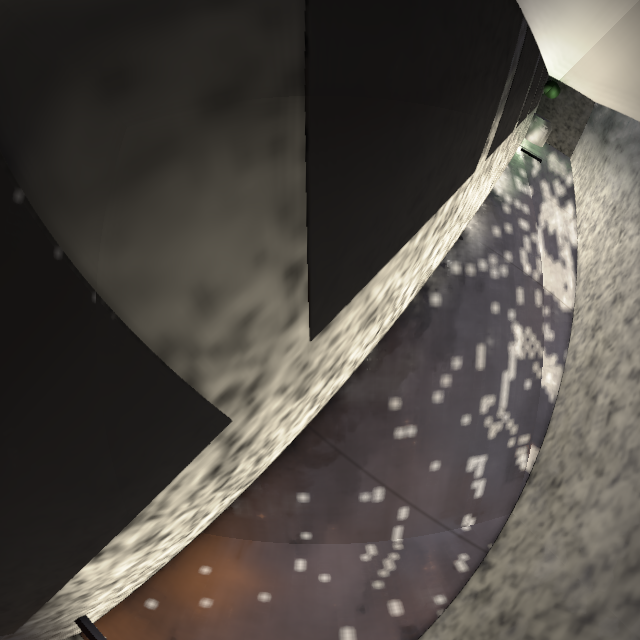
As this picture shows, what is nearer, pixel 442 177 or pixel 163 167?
pixel 163 167

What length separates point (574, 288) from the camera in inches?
37.55

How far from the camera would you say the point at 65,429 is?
0.10 meters

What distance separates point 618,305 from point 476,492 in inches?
29.08

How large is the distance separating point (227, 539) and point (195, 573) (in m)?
0.14

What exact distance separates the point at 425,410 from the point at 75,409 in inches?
29.40

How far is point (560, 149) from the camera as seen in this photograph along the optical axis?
2.13 meters

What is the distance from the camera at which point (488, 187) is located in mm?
1092

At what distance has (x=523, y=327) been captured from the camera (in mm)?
838

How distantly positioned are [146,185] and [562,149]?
163.00 inches

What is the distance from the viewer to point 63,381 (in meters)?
0.09

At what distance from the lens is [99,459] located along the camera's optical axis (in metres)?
0.13

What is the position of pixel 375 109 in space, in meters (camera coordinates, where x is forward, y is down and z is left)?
(0.147, -0.136, -0.036)

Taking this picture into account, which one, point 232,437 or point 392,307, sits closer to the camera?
point 232,437

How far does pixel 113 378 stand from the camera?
0.367ft

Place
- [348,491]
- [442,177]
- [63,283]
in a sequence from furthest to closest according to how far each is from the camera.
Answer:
[348,491] > [442,177] > [63,283]

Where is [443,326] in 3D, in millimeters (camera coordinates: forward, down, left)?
(834, 20, -385)

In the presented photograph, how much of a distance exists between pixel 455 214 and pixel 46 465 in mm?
843

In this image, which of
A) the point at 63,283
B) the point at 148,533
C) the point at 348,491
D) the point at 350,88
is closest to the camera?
the point at 63,283

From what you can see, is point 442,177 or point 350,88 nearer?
point 350,88

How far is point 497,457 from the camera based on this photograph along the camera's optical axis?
61.8cm

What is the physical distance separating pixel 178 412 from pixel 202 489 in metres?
0.24

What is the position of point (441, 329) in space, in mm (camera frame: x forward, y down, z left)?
(828, 29, -375)
